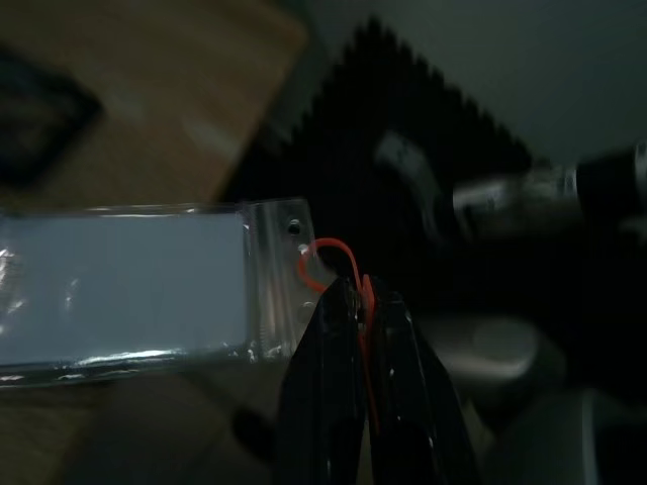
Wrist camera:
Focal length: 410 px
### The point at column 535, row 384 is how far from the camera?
Roughly 15.9in

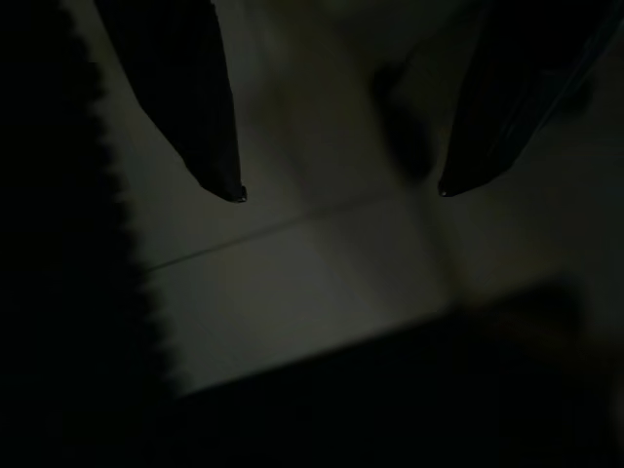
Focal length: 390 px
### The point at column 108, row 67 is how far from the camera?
Roughly 27.8in

